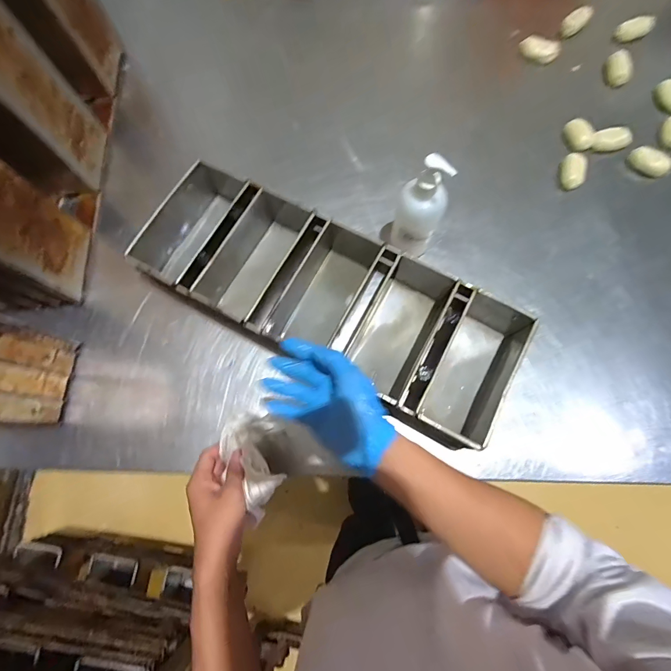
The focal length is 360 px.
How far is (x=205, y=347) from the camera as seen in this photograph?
0.61 meters

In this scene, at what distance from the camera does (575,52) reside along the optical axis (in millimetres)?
749

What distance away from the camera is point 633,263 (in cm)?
62.7

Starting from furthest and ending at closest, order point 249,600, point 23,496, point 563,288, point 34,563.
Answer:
point 23,496 → point 249,600 → point 34,563 → point 563,288

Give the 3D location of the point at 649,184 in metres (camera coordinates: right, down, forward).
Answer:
(0.588, -0.283, 0.672)

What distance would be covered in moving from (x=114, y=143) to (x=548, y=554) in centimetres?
95.3

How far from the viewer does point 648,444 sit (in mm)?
546

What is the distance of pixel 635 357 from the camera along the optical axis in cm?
58.2

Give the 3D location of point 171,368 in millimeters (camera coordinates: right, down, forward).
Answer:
(-272, 55, 596)

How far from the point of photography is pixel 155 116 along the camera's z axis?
781 millimetres

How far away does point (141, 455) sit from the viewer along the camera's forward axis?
1.826 ft

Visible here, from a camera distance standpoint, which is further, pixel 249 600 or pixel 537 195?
pixel 249 600

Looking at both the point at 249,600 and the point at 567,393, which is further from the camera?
the point at 249,600

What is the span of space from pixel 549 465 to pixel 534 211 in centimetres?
43.7

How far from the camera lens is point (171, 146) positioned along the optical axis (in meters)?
0.80

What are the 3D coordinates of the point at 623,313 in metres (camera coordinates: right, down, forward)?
(0.485, -0.038, 0.606)

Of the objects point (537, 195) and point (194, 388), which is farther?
point (537, 195)

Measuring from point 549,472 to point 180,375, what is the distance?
23.39 inches

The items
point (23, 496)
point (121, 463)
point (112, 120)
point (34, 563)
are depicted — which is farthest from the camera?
point (23, 496)

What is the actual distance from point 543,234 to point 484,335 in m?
0.22

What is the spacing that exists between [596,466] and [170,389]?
26.45 inches

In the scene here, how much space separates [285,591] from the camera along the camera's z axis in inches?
52.13

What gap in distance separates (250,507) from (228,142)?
2.657 ft
